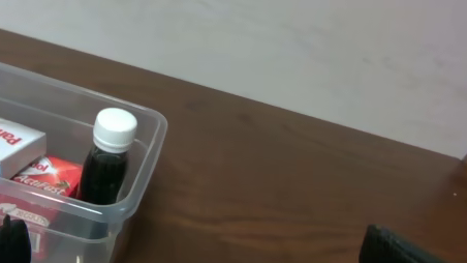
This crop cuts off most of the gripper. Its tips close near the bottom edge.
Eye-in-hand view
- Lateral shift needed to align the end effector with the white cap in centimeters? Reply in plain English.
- About 5.5 cm to the left.
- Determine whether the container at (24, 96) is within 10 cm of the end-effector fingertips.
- No.
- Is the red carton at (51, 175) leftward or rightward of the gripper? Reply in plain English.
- Left.
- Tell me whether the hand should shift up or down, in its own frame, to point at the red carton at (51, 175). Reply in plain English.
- It's down.
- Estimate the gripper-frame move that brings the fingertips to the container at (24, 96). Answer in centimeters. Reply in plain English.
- You'd move 15.4 cm to the left, 2.9 cm down and 21.0 cm forward.
